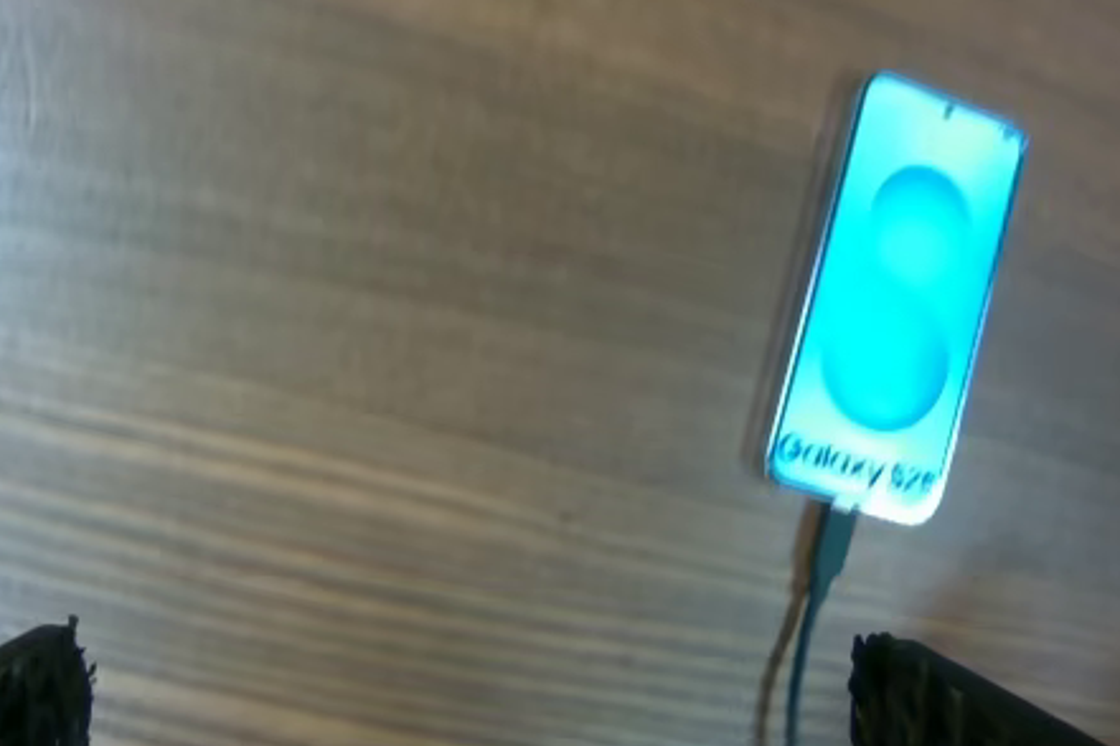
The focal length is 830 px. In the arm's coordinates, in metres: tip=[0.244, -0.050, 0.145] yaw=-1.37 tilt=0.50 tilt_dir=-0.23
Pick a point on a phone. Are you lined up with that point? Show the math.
Phone: pixel (887, 336)
Spot straight below the gripper: (364, 492)
Gap right in the picture ≈ 0.180 m
Gap up in the picture ≈ 0.052 m
Picture right, in the arm's axes = (cos(yaw), sin(yaw)) = (cos(-1.37), sin(-1.37)) = (0.199, -0.980)
Picture up, in the arm's axes = (-sin(yaw), cos(yaw)) = (0.980, 0.199)
Move = gap right × picture right + gap up × picture up = 0.180 × (0.199, -0.980) + 0.052 × (0.980, 0.199) = (0.087, -0.166) m
Goal = tip + move = (0.244, -0.050) + (0.087, -0.166) = (0.331, -0.216) m
Distance to move = √(0.087² + (-0.166)²) = 0.187 m
Lined up (within 0.02 m)? 0.187 ≥ 0.02, so no
